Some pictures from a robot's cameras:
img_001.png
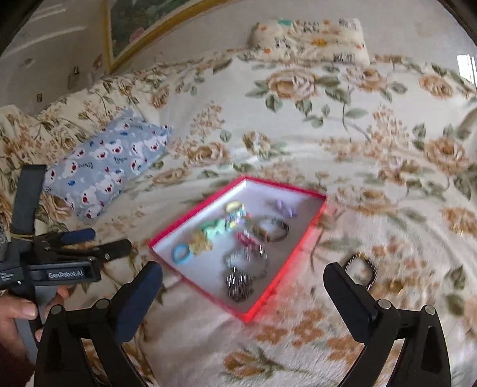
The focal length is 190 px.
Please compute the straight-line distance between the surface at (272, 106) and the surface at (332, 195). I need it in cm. 37.6 centimetres.
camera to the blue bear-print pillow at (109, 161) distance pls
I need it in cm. 59.2 centimetres.
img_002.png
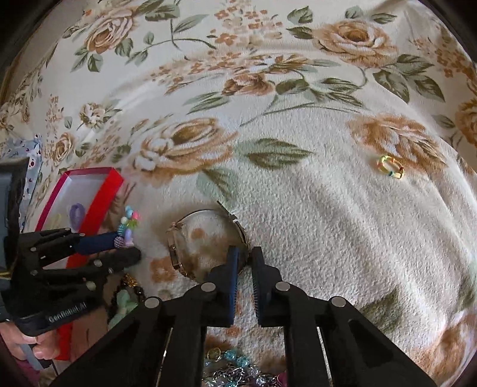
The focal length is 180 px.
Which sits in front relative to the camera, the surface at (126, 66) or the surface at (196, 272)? The surface at (196, 272).
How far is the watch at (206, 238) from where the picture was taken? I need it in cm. 13.9 centimetres.
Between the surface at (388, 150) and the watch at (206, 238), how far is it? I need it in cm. 20.3 centimetres.
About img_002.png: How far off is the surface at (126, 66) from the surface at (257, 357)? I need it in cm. 55.6 centimetres.
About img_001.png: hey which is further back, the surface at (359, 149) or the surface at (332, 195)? The surface at (359, 149).
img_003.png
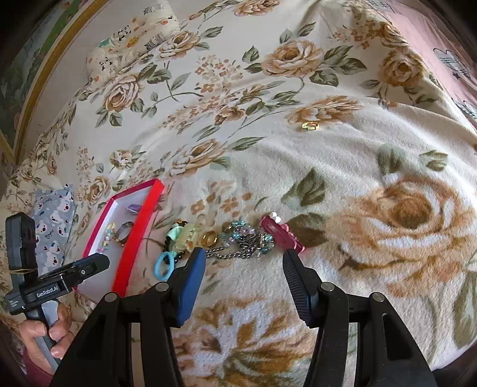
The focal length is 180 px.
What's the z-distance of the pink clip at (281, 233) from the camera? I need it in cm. 17.9 centimetres.
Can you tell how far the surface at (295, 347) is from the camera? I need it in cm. 10.7 centimetres.
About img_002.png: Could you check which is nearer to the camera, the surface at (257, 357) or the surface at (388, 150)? The surface at (257, 357).
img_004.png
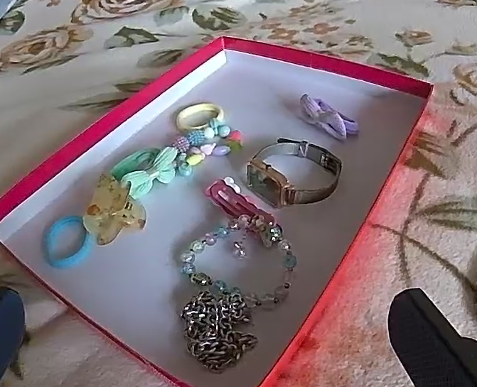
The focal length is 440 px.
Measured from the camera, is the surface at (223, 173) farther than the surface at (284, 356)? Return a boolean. True
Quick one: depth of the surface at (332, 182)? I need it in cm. 28.1 centimetres.
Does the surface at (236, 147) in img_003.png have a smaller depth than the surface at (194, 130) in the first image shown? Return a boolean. True
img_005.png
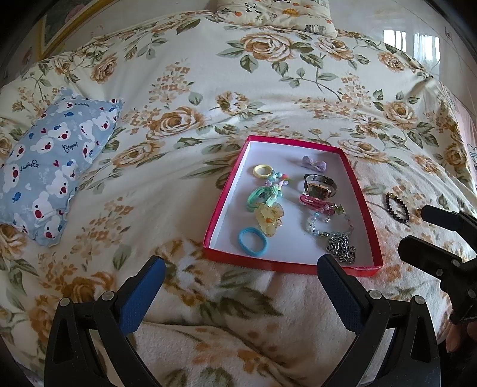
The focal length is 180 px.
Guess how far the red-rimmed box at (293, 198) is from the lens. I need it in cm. 28.5 centimetres.
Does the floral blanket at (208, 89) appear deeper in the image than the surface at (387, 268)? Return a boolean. True
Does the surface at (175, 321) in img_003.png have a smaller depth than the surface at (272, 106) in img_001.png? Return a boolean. True
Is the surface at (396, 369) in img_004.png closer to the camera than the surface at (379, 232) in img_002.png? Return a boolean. False
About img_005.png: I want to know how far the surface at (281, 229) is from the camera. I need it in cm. 24.5 centimetres.
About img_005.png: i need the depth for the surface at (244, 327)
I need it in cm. 17.1 centimetres.
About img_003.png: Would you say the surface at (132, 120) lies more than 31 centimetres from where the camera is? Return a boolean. True
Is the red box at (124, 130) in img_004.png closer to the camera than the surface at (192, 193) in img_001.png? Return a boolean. True
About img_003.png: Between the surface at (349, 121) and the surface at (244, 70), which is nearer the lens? The surface at (349, 121).
